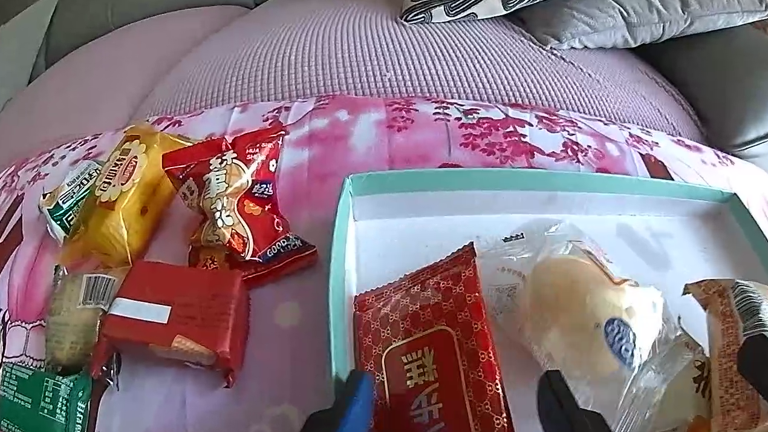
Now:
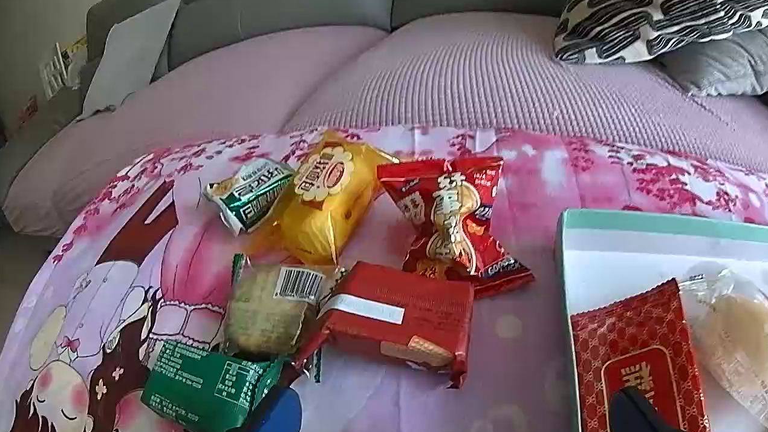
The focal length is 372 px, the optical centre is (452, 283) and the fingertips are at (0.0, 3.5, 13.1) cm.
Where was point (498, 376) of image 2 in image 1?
[275, 371]
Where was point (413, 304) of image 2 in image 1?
[179, 300]
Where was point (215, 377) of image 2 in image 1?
[39, 395]
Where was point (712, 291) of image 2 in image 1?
[533, 254]
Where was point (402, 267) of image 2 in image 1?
[187, 260]
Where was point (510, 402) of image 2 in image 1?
[286, 400]
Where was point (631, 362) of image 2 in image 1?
[413, 347]
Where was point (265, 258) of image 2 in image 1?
[82, 267]
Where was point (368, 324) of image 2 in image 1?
[137, 326]
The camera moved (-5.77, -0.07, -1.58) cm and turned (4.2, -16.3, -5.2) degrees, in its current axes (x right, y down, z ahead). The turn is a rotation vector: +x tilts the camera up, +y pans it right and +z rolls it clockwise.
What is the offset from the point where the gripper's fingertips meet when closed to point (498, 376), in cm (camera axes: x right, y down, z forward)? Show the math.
Match in image 1: (275, 371)
Lens distortion: too large to triangulate
Estimated depth ≈ 17.1 cm
Right of the camera ≈ 2.2 cm
Down from the camera ≈ 4.4 cm
Offset = (right, down, depth) − fingertips = (2.2, 4.4, 17.1) − (0.0, 3.5, 13.1) = (2.2, 0.9, 4.0) cm
Between the fingers? no
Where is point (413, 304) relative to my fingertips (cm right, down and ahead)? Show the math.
Match in image 1: (179, 300)
Lens distortion: too large to triangulate
Estimated depth ≈ 16.7 cm
Right of the camera = (x − centre x) × depth / focal length = (413 − 452) × 16.7 / 372 = -1.8 cm
Down from the camera = (y − centre y) × depth / focal length = (304 − 283) × 16.7 / 372 = 0.9 cm
Offset = (right, down, depth) − fingertips = (-1.8, 0.9, 16.7) − (0.0, 3.5, 13.1) = (-1.8, -2.6, 3.6) cm
Between the fingers? no
